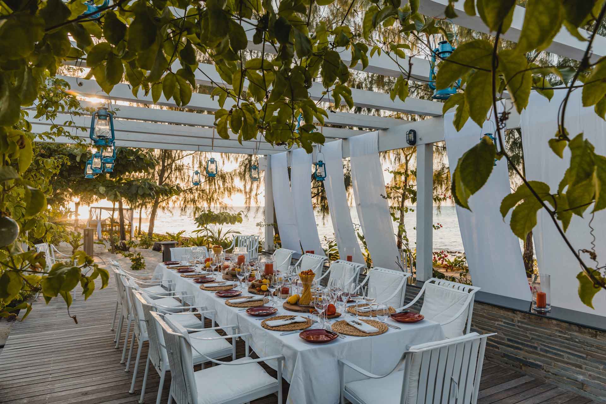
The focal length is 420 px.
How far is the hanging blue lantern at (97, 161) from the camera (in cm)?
482.2
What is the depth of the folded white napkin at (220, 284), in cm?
440.2
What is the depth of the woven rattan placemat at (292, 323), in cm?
291.4
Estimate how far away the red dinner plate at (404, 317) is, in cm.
315.2
